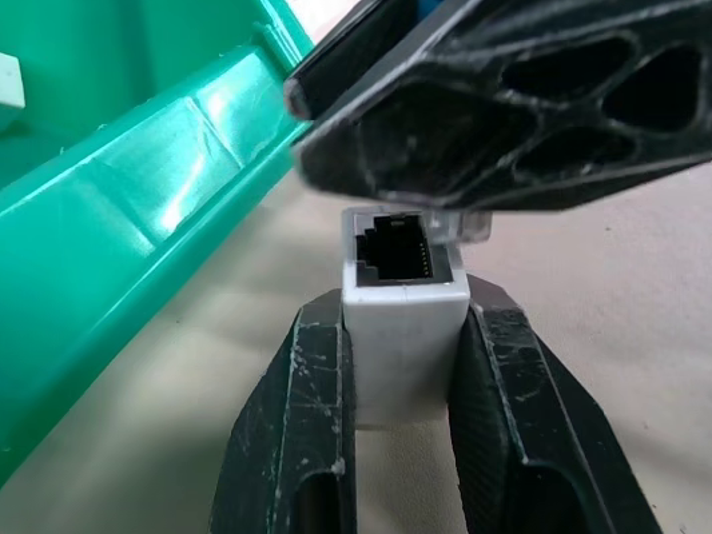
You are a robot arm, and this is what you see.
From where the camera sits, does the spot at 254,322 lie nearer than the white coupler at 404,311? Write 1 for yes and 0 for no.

0

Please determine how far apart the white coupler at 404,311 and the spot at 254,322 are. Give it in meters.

Around 0.056 m

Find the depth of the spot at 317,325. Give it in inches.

Around 3.0 in

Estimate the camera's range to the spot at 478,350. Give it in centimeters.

Around 7.0 cm

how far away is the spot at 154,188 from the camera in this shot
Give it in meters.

Around 0.087 m

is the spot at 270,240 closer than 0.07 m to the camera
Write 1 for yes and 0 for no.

0

